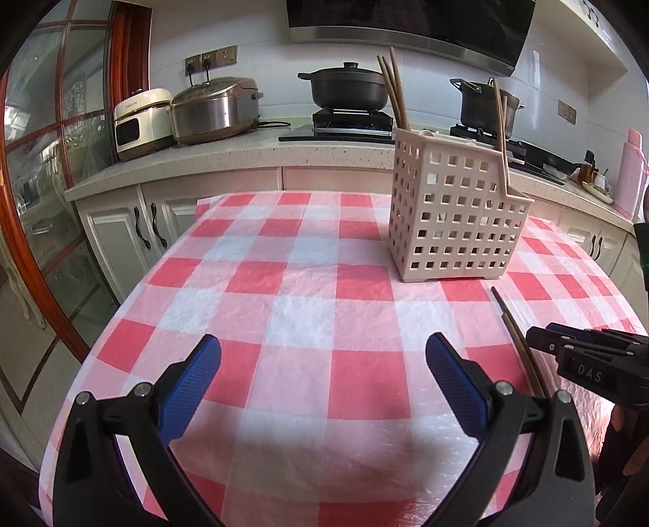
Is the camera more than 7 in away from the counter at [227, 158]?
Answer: Yes
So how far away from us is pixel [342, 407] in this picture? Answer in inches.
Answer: Approximately 5.9 in
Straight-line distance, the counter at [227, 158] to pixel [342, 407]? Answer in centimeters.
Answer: Approximately 46.5 cm
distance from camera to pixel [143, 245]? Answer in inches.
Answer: Approximately 23.3 in
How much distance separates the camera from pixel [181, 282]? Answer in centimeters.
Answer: Approximately 25.5 cm
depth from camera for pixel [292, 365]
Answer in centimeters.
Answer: Approximately 17.7 cm
